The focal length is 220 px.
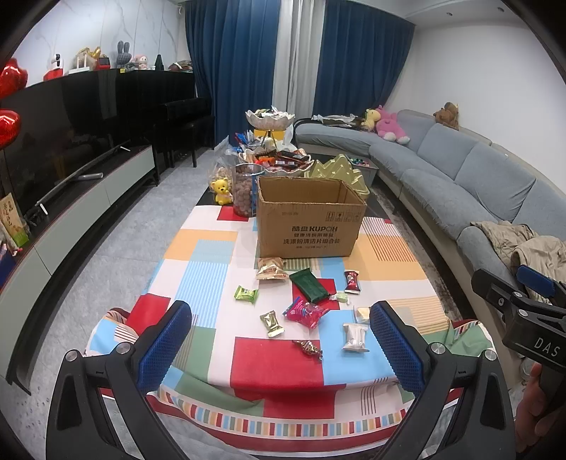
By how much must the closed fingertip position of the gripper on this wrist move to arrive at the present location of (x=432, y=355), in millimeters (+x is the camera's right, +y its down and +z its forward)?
(58, 9, -71)

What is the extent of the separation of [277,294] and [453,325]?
0.45 metres

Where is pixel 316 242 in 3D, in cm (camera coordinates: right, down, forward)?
(8.2, 0.5, 49.5)

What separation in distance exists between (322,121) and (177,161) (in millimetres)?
1716

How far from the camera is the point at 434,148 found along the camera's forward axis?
1613 mm

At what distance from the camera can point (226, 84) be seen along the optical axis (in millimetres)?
2155

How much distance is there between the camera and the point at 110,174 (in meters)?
1.04

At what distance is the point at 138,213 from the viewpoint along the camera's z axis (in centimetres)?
136.6

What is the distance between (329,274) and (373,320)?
39.6cm

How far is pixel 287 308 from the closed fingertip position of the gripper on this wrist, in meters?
0.28

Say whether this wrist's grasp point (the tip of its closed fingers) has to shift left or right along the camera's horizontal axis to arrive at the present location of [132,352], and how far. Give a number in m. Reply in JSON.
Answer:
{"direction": "left", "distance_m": 0.057}

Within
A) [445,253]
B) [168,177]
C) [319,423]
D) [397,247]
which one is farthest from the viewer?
[168,177]

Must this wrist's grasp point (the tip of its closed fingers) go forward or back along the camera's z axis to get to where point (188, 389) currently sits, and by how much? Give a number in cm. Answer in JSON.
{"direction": "forward", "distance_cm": 13.5}

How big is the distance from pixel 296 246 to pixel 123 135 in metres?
1.91

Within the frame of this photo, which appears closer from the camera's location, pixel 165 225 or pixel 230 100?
pixel 165 225

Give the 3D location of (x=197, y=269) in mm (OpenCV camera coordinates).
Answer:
(-190, 67, 474)

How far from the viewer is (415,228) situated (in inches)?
55.58

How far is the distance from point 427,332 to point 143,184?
215.1cm

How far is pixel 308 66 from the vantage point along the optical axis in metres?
2.09

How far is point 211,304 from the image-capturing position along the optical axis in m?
0.41

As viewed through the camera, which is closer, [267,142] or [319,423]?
[319,423]

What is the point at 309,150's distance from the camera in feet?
6.70

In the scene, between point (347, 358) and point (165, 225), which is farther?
point (165, 225)

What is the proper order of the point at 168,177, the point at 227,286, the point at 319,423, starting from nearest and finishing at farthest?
the point at 319,423
the point at 227,286
the point at 168,177

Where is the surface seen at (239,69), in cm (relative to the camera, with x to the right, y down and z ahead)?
(-50.7, -210.5, 203.7)

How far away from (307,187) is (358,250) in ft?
0.72

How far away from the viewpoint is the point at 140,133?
57.24 inches
